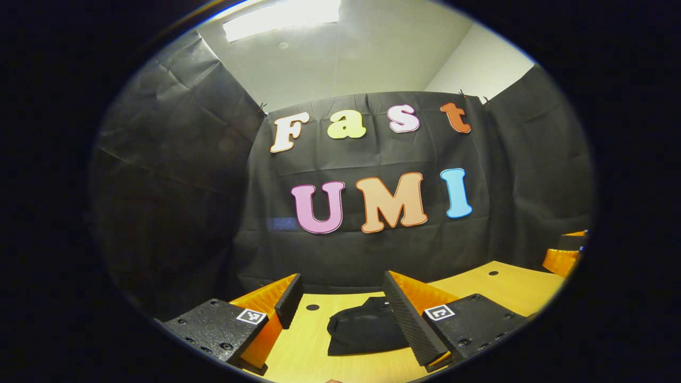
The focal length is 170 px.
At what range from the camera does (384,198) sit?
0.773m

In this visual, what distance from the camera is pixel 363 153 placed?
2.752 feet

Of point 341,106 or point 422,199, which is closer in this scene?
point 422,199

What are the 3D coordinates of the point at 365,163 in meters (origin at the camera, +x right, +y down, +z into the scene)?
(0.124, -0.174, 0.826)

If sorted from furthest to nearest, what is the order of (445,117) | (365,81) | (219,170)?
(365,81), (445,117), (219,170)

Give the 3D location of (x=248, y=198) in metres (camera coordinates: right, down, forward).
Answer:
(-0.545, 0.032, 0.886)

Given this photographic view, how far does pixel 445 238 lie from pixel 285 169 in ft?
3.123

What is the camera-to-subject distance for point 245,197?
34.51 inches

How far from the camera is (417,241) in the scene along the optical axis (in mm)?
719

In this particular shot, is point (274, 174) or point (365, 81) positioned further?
point (365, 81)

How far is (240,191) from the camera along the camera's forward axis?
852 mm

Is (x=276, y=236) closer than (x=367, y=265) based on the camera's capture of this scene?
No

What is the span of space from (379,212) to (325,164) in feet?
1.288

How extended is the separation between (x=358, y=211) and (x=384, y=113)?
2.119 ft

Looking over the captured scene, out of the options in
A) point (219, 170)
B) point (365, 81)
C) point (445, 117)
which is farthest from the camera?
point (365, 81)

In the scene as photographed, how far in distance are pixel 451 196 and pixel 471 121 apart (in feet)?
1.903

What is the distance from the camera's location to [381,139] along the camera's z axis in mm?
833

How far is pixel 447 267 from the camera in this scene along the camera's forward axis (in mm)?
662

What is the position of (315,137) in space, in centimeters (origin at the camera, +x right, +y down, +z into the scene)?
(-14.6, -36.5, 91.0)

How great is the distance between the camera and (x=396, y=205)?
758 millimetres

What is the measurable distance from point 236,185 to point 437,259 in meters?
1.157

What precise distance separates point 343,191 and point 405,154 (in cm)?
37.7

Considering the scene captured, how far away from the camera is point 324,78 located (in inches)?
57.15
